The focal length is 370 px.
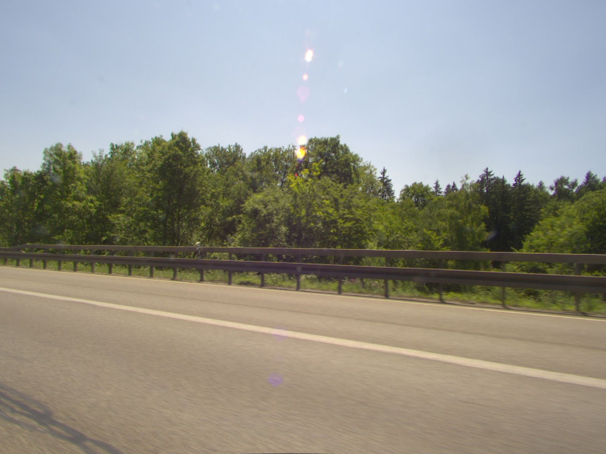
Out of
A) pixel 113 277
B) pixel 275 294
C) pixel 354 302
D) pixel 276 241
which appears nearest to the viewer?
pixel 354 302

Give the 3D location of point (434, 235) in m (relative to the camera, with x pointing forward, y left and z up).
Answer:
(33.96, -11.76, -0.73)

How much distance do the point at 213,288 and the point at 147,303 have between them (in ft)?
8.80

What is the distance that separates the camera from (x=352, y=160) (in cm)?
4464

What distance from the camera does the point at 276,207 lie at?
19052mm

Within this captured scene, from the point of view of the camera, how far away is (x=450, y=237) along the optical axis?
37184 mm

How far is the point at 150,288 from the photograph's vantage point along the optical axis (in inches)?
419

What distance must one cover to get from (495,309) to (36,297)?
35.8 ft

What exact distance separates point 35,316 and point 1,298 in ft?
9.64

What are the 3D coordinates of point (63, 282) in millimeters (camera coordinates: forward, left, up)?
(11802, 7849, -1757)

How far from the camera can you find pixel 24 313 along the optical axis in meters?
7.07

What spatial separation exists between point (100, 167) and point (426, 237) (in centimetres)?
2829

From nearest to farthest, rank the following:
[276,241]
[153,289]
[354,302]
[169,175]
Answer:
1. [354,302]
2. [153,289]
3. [276,241]
4. [169,175]

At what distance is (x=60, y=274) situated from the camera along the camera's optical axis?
14.5 m

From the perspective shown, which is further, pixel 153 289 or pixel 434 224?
pixel 434 224

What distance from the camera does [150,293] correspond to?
9825mm

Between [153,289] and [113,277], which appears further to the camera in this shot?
[113,277]

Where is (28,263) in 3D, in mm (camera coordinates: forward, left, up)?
(20417, 15594, -1989)

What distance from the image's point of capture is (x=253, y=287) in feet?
37.7

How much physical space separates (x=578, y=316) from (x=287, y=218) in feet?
57.4

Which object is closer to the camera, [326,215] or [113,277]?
[113,277]

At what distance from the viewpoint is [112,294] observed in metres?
9.57

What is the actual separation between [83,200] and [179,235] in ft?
34.7
